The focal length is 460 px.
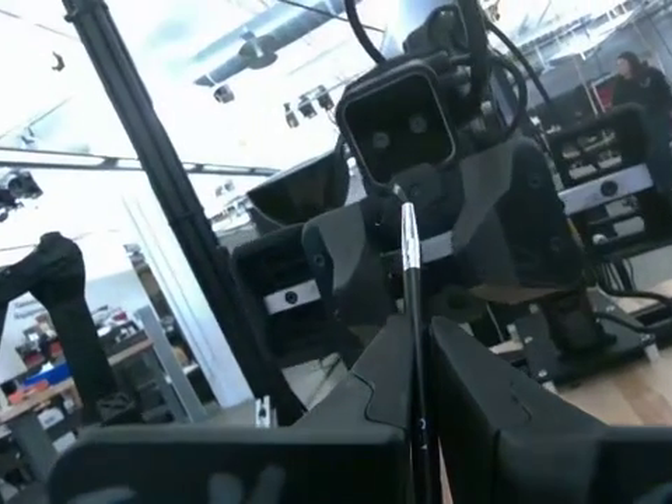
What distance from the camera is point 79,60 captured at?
3367 millimetres

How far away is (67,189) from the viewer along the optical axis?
430.0cm

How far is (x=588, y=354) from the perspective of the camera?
44.7cm

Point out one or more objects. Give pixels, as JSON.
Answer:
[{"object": "silvery ferrule", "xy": [409, 266]}]

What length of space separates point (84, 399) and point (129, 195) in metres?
3.987

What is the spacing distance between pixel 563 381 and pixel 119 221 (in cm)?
448.5

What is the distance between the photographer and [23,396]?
3.186 meters

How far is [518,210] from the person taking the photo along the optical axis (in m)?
0.162

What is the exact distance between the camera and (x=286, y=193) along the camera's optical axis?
49.3cm

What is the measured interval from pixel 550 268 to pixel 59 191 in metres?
4.920

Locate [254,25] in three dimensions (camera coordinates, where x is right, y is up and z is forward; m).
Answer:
(-0.552, 1.549, 3.141)

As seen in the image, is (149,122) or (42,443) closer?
(149,122)

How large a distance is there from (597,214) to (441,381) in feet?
0.466

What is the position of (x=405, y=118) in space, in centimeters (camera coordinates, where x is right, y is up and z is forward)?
(3.3, 6.2, 20.8)

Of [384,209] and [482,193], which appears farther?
[384,209]

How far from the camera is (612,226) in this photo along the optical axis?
181 mm

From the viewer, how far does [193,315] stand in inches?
167.66

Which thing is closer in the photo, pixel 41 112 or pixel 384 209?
pixel 384 209
